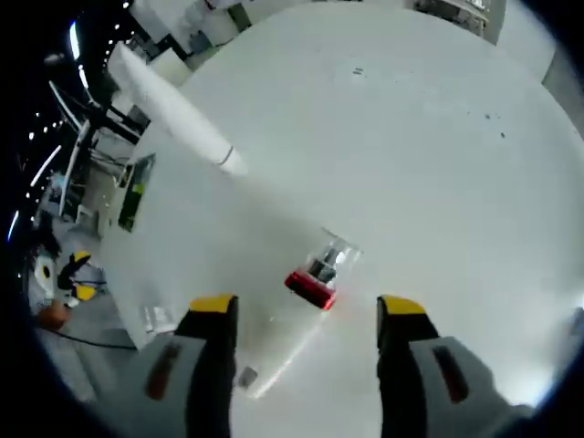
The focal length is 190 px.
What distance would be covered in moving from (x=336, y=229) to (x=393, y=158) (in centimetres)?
8.8

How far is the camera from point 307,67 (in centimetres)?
23.1

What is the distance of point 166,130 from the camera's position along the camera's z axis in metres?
0.11

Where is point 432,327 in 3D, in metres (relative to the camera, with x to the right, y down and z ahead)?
(0.059, 0.053, 0.063)

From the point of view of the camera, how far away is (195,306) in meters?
0.08

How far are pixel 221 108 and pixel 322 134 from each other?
18.4 cm

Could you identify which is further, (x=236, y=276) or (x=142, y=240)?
(x=142, y=240)

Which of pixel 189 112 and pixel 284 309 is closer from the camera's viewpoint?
pixel 189 112

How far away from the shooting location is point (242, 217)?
18.4 cm

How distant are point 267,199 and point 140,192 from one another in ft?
0.88

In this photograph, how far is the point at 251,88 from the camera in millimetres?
246

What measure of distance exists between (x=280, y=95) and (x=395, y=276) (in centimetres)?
25.1

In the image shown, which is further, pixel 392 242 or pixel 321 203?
pixel 321 203

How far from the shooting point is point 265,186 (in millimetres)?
187

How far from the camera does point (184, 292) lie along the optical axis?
0.18 meters

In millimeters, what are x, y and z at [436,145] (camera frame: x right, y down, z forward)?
(137, -71, 156)

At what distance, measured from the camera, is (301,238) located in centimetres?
16.5
